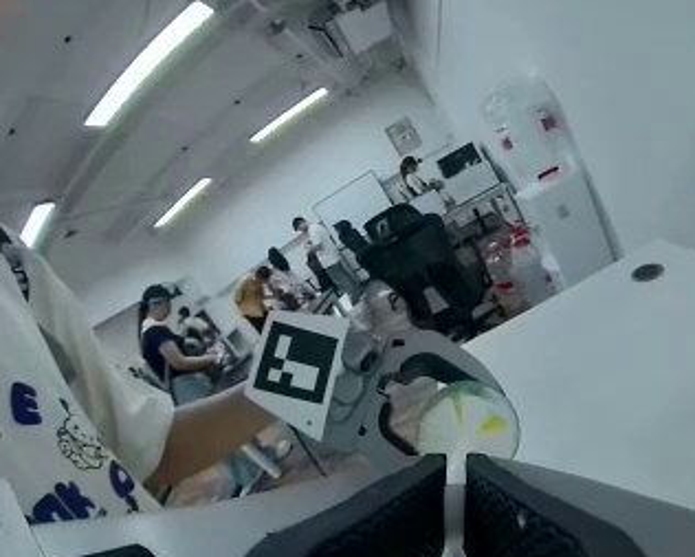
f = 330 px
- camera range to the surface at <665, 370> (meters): 0.295
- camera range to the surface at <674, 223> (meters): 0.689
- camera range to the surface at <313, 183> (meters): 5.331
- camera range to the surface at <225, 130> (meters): 4.676
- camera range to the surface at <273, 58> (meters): 3.672
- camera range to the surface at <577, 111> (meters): 0.975
